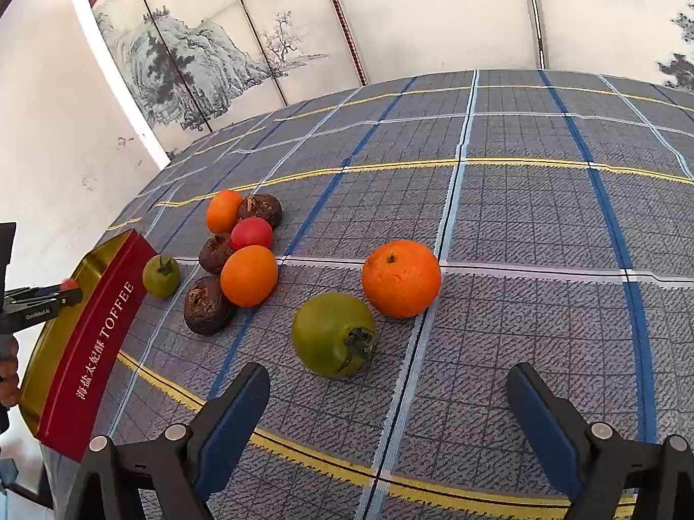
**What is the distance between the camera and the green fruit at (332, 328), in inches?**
4.7 inches.

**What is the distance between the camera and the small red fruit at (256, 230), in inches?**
7.9 inches.

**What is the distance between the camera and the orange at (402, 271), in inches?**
5.3 inches.

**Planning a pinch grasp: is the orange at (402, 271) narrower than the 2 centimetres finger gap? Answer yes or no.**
No.

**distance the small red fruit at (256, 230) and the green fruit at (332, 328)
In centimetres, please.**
12.0 centimetres.

